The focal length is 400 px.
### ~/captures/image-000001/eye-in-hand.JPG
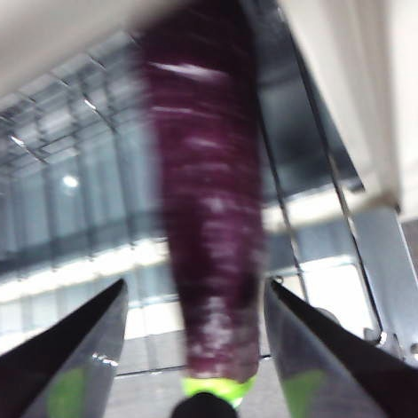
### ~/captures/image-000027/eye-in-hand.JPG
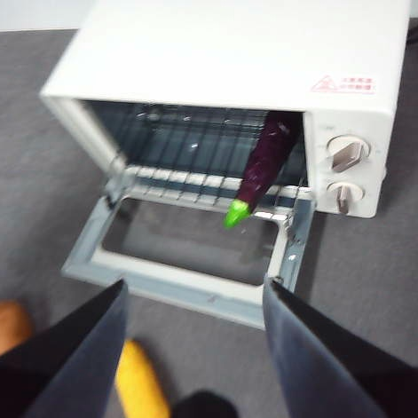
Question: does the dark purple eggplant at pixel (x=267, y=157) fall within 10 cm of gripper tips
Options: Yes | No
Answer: No

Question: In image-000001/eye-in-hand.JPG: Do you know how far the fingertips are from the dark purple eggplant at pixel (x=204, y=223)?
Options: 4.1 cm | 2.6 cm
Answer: 2.6 cm

